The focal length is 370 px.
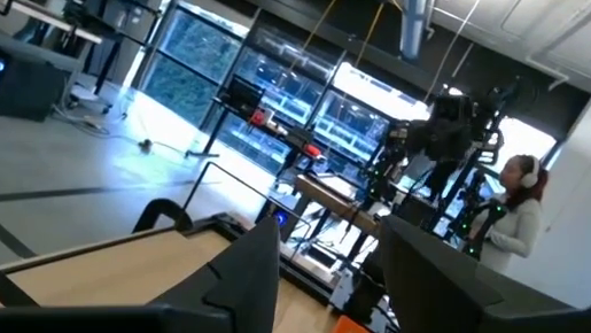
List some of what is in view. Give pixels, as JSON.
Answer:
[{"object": "person", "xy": [512, 206]}]

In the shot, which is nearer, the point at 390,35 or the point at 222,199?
the point at 222,199

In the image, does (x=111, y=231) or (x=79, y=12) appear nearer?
(x=111, y=231)

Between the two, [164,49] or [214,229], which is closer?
[214,229]

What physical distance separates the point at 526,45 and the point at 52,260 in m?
4.744

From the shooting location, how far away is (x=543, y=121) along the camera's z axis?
4.209 meters

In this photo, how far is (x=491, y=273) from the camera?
0.228ft

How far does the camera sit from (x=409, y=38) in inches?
164.46

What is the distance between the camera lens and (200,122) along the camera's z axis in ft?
15.884

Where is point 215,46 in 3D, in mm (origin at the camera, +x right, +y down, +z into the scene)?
(-1043, -1556, 4825)

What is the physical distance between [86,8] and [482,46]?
14.481ft

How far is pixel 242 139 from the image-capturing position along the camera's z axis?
4.757m

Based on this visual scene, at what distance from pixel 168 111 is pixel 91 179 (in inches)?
90.51

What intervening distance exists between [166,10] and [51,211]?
11.872ft

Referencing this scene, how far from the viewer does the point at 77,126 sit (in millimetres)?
3644

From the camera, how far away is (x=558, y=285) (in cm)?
405.9

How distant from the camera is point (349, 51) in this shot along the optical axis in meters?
4.546

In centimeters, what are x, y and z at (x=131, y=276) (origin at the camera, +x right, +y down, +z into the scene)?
(-20.7, 13.8, 46.5)
